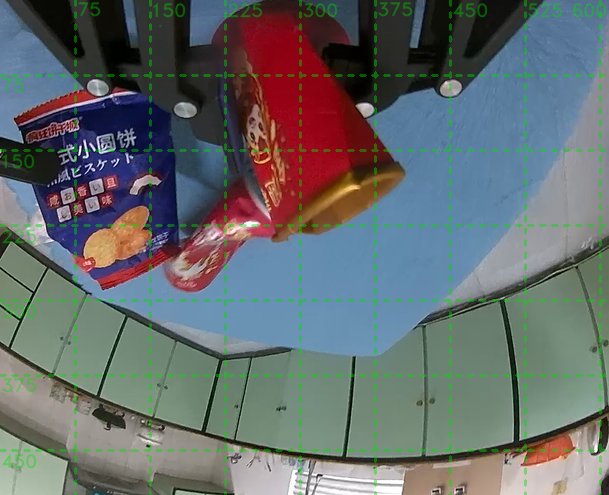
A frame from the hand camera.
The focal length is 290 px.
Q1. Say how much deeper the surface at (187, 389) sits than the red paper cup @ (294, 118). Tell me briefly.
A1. The surface at (187, 389) is farther by 79.7 in.

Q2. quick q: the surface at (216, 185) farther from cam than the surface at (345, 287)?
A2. no

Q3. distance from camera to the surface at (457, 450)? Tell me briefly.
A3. 36.4 in from the camera.

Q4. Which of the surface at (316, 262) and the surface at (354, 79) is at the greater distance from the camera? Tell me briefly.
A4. The surface at (316, 262) is the more distant one.

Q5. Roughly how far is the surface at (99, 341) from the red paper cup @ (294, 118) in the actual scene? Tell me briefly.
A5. They're about 90.1 in apart.

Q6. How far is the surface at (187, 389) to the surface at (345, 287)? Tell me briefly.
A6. My estimate is 91.4 in.

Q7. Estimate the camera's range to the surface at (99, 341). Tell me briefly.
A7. It's 65.5 in away.

